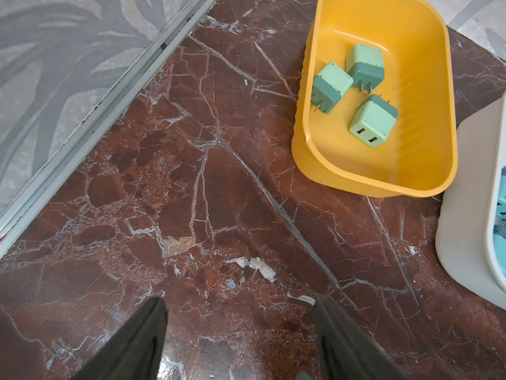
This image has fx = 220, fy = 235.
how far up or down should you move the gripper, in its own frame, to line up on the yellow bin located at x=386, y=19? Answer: For the arm to point straight at the yellow bin located at x=386, y=19, its up/down shift in the tool frame is 14 cm up.
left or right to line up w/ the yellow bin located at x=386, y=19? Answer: That's right.
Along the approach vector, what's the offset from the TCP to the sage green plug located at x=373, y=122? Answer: Something like 20 cm.
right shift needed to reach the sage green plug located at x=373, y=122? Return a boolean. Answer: True
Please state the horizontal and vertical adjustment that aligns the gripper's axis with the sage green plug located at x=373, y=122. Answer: It's 16 cm to the right and 3 cm up.
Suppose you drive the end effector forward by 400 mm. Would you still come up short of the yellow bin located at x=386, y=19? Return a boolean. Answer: False
